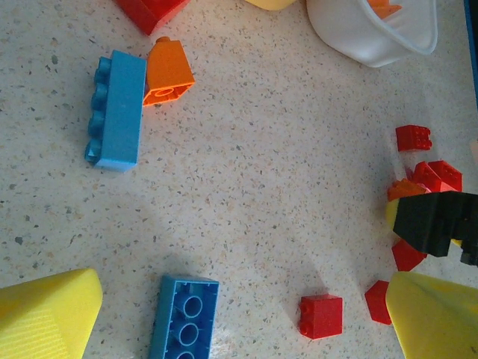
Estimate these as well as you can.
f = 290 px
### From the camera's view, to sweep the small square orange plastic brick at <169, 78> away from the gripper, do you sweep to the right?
No

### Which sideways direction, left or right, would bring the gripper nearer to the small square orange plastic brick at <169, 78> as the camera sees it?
Left

